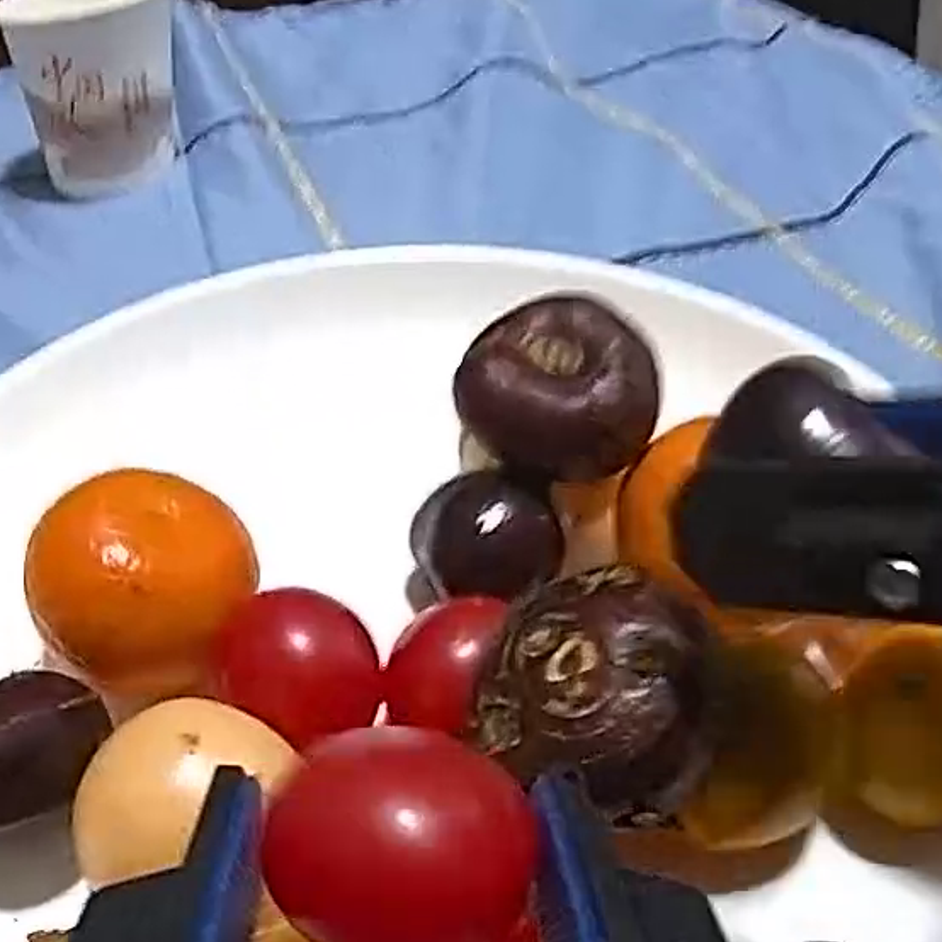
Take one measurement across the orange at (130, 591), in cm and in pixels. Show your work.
Real span ≈ 4.3 cm
Edge pixels: (32, 614), (257, 562)
Apparent span = √((257 - 32)² + (614 - 562)²) = 231 px
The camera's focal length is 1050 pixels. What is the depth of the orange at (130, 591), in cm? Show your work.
Depth = focal length × real span / apparent span = 1050 × 4.3 / 231 = 19.5 cm
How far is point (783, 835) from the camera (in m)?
0.17
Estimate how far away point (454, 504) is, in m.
0.20
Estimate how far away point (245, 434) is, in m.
0.26
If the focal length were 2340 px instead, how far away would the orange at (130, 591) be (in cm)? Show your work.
Depth = focal length × real span / apparent span = 2340 × 4.3 / 231 = 43.6 cm
